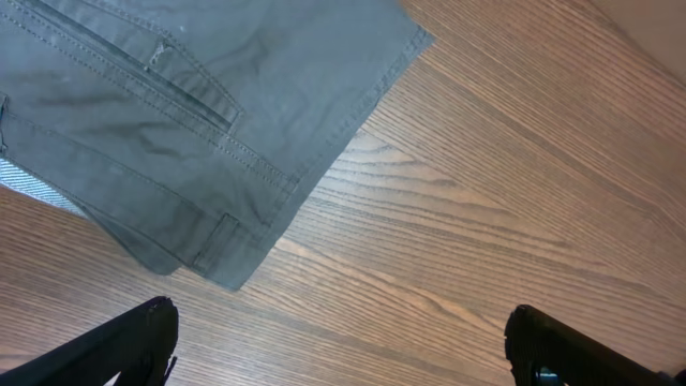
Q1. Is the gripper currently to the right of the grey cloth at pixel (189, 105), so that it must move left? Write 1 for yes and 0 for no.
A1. 1

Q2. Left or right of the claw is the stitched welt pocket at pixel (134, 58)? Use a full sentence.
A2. The stitched welt pocket at pixel (134, 58) lies to the gripper's left.

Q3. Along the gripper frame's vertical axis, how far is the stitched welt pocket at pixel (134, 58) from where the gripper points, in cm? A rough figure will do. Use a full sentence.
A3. In the gripper's frame, the vertical correction needed to align with the stitched welt pocket at pixel (134, 58) is 5 centimeters up.

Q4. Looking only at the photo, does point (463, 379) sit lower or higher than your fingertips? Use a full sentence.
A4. In the photo, point (463, 379) appears lower than the fingertips.

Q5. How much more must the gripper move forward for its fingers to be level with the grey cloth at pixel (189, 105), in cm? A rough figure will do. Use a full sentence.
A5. Measured along the approach axis, the fingertips are short of the grey cloth at pixel (189, 105) by 16 centimeters.

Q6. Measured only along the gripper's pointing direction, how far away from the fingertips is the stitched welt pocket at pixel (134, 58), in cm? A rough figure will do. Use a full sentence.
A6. Moving straight along its axis, the tool tip reaches the level of the stitched welt pocket at pixel (134, 58) after 16 centimeters.

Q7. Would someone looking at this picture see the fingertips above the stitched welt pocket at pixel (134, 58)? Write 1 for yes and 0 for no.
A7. 0.

